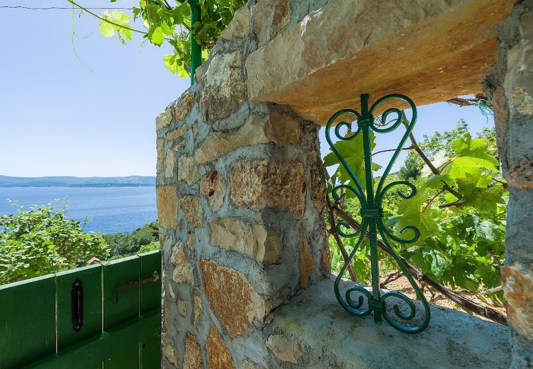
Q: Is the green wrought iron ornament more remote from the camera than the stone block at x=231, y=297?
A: No.
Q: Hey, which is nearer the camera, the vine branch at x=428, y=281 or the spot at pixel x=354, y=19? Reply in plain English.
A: Looks like the spot at pixel x=354, y=19.
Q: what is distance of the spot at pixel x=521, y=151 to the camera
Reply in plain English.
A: About 46.0 centimeters.
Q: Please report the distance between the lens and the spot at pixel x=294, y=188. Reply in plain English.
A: I'd estimate 82.1 centimeters.
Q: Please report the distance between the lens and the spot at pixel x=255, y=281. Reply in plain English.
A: Approximately 77.1 centimeters.
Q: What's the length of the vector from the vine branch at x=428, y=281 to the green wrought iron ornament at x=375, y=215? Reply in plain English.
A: That's roughly 42.5 centimeters.
